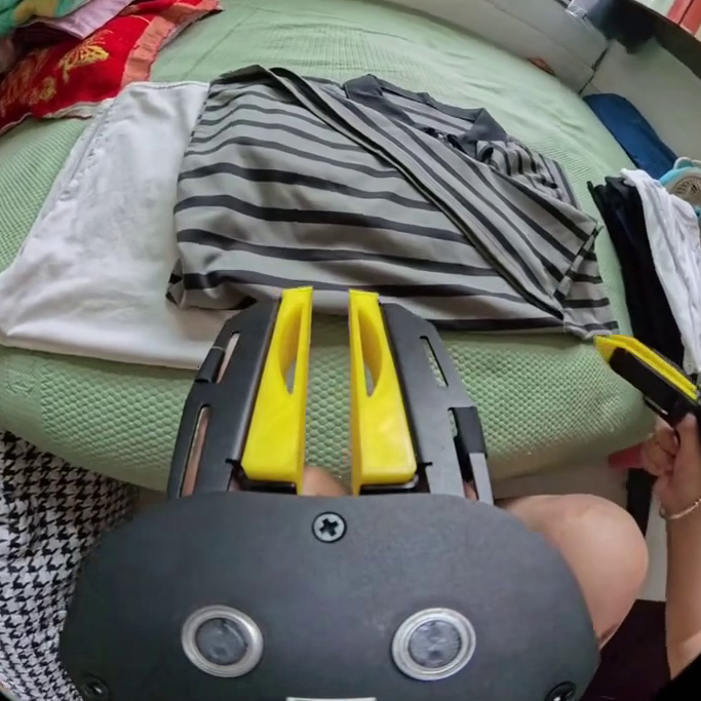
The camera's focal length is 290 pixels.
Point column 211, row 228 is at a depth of 0.194 m.
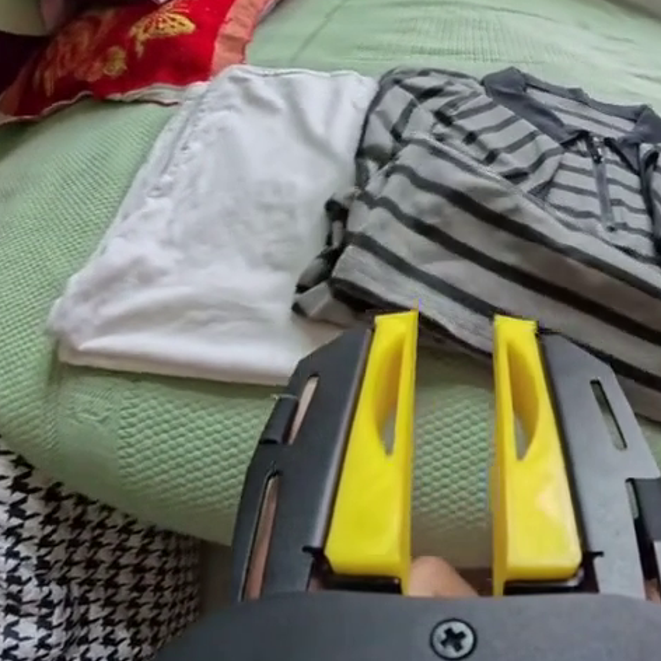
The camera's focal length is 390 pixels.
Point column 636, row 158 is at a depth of 0.348 m.
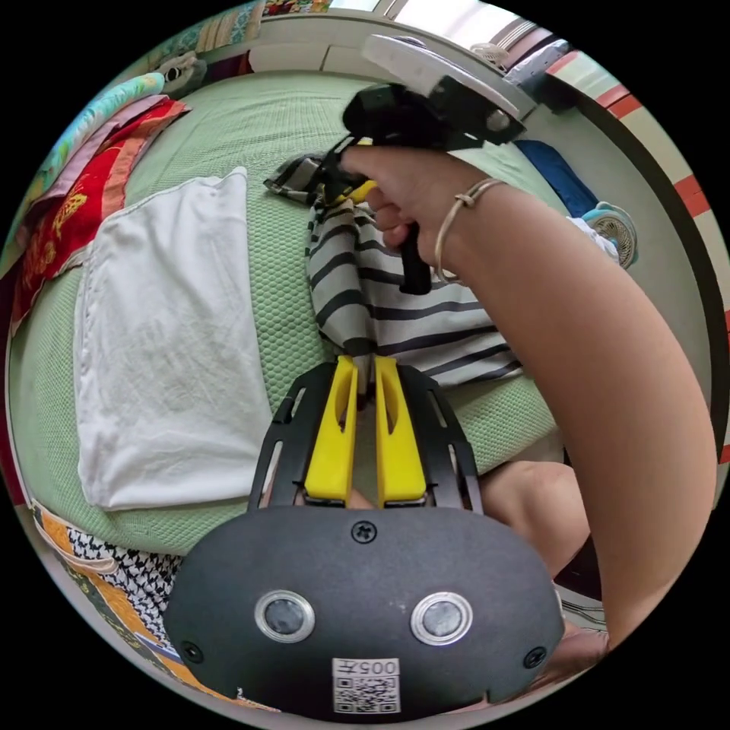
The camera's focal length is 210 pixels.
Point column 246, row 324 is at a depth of 0.162 m.
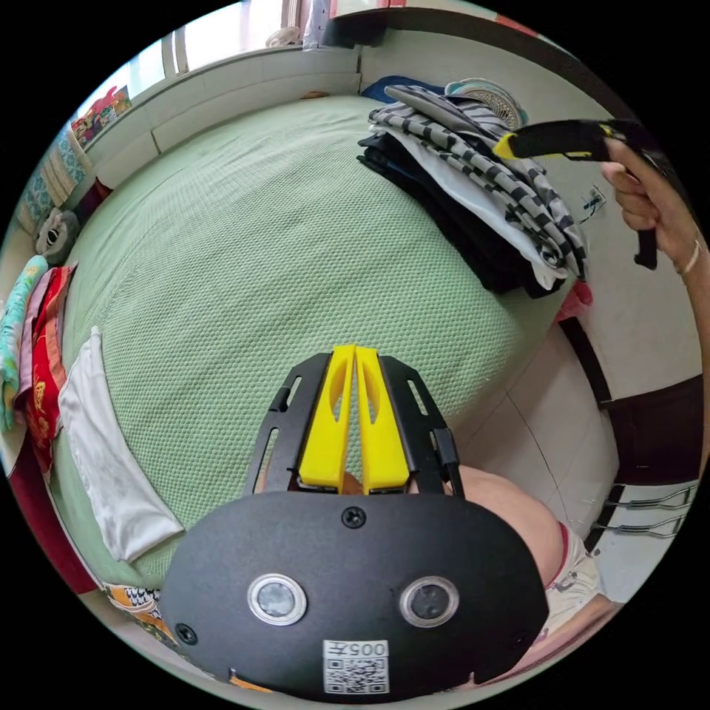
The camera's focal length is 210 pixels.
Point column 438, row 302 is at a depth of 0.252 m.
